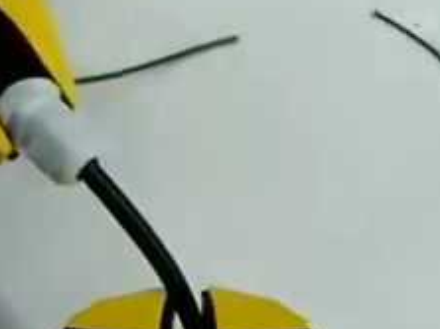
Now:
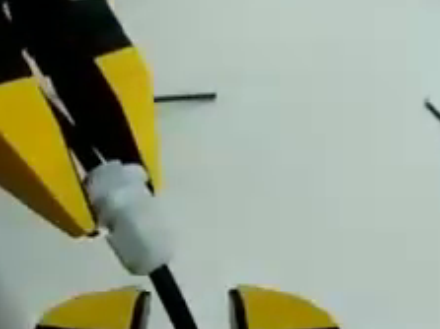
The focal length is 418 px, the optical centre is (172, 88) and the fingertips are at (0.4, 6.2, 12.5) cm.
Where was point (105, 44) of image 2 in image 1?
out of view
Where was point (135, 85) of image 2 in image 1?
[34, 14]
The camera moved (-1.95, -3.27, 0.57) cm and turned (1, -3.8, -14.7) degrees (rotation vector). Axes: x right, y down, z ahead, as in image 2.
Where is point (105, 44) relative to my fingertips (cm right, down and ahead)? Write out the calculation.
In image 1: out of view, so can't triangulate
Depth ≈ 13.1 cm
Right of the camera = (x - centre x) × depth / focal length = (105 - 172) × 13.1 / 418 = -2.1 cm
Down from the camera = (y - centre y) × depth / focal length = (44 - 88) × 13.1 / 418 = -1.4 cm
Offset = (right, down, depth) - fingertips = (-2.1, -1.4, 13.1) - (0.4, 6.2, 12.5) = (-2.5, -7.6, 0.6) cm
Would closing now pinch that exact spot? no
